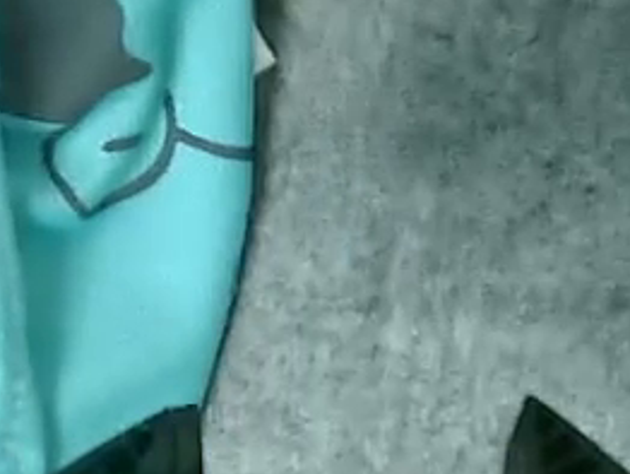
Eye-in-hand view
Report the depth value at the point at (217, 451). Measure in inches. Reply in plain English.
The depth of the point at (217, 451) is 7.9 in.
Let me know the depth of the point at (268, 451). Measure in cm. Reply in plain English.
The distance from the camera to the point at (268, 451) is 20.0 cm.
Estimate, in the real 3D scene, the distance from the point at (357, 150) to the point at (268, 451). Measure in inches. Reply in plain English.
From the point at (357, 150) to the point at (268, 451) it is 2.3 in.
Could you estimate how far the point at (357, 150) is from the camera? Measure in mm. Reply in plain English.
Seen from the camera, the point at (357, 150) lies at a depth of 191 mm.
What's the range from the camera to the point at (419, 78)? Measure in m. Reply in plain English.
Looking through the camera, the point at (419, 78) is about 0.189 m away.
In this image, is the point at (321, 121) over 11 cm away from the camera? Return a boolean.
True
